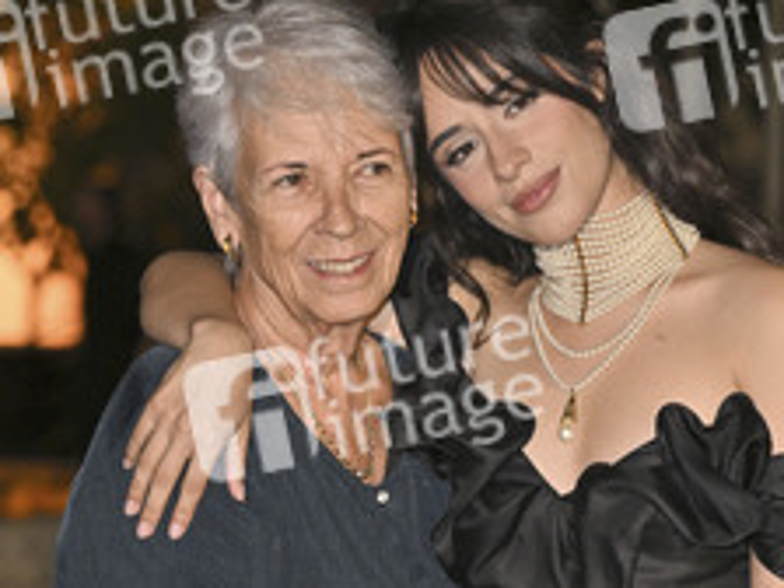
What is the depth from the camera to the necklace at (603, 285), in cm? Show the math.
Opposite edges: (694, 228), (559, 438)
Actual span across the line of sight ≈ 18.5 cm
Span in the image = √((694 − 559)² + (438 − 228)²) = 250 px
Focal length ≈ 3850 px
Distance = focal length × actual span ÷ span in the image = 3850 × 18.5 ÷ 250 = 284.9 cm
